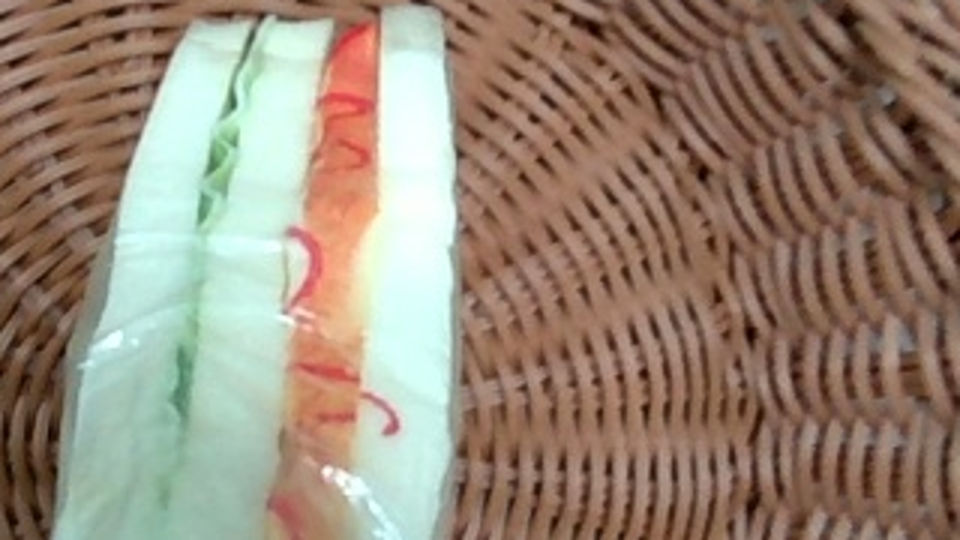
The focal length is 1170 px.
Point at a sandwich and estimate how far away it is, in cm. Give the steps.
Position in the image: (268, 499)
Edges: (58, 494), (444, 524)
Size in pixels = √((444 - 58)² + (524 - 494)²) = 387 px
True size ≈ 5.0 cm
Distance from the camera = focal length × true size / size in pixels = 1170 × 5.0 / 387 = 15.1 cm
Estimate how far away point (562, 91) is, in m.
0.228
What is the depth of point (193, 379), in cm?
15.2
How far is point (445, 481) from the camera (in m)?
0.154
